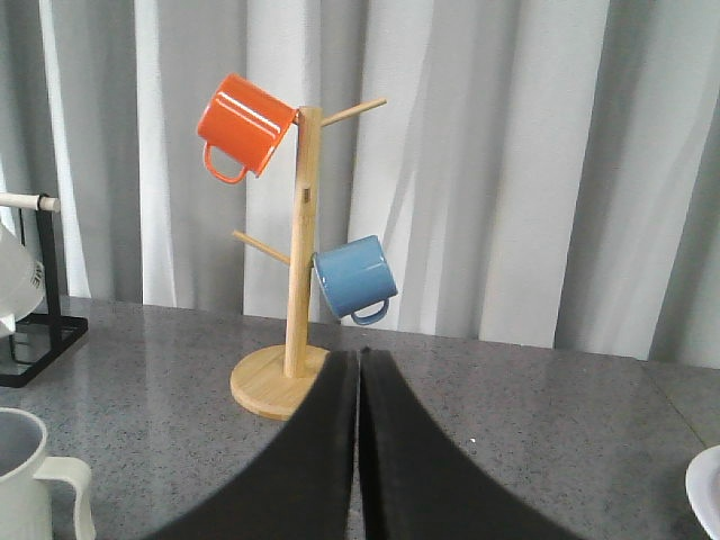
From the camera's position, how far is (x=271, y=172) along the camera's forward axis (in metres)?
0.67

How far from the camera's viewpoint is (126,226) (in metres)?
0.75

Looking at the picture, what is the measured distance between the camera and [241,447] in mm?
496

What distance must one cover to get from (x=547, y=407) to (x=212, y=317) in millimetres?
420

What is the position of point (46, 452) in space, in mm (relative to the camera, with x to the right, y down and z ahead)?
(-190, 120, 344)

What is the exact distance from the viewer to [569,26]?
58.4cm

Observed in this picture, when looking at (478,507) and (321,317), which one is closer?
(478,507)

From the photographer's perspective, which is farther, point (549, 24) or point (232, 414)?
point (549, 24)

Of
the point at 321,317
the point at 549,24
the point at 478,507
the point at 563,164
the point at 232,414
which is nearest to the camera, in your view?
the point at 478,507

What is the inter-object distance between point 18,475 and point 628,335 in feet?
2.19

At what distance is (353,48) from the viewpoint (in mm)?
643

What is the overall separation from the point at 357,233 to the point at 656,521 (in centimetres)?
42.1

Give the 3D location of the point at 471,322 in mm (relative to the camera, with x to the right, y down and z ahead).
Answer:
(155, 87, 743)

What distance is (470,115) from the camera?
2.105 ft

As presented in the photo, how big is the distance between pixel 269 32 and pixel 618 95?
1.296 feet

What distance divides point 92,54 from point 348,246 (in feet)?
1.28

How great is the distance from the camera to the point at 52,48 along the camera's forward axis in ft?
2.04

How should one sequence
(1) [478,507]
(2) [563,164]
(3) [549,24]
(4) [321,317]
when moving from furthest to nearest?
(4) [321,317] → (2) [563,164] → (3) [549,24] → (1) [478,507]

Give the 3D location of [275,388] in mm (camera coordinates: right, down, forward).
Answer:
(-83, 134, 566)

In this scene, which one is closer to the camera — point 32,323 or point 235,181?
point 235,181

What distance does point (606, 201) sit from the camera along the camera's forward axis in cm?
66.4

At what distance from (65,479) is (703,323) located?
725 millimetres

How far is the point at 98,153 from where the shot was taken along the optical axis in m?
0.69
